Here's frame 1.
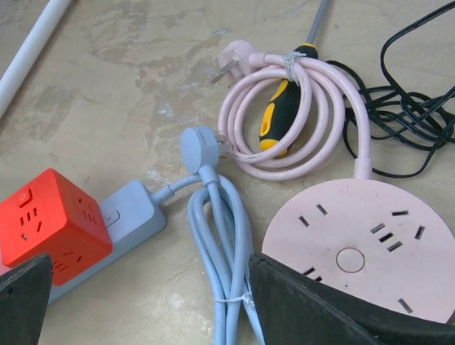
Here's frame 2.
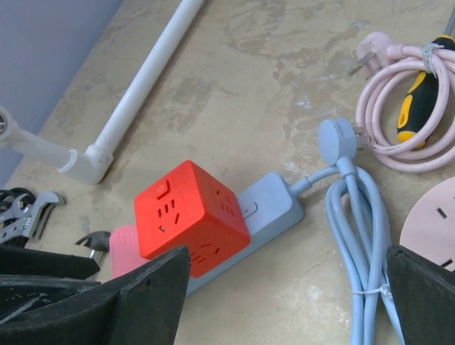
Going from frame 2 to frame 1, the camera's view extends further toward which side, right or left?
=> Right
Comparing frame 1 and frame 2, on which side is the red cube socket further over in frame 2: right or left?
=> Right
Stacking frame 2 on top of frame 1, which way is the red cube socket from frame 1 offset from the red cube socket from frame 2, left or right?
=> Left
